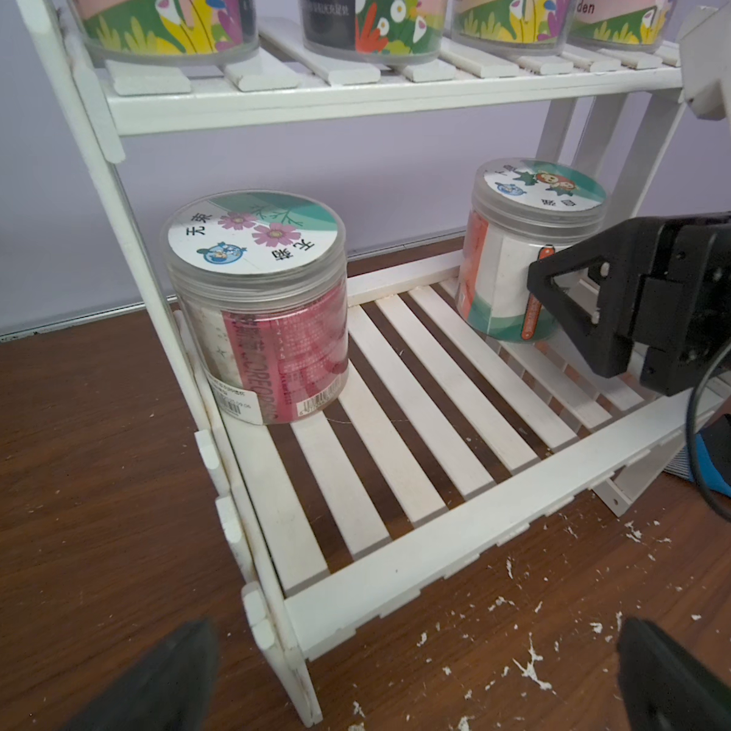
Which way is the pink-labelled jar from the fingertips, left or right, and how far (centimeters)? Estimate: 6.2 cm left.
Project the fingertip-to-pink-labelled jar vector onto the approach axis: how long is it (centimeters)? Roughly 11.2 cm.
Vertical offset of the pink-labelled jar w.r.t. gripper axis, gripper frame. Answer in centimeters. You need 4.1 cm up.
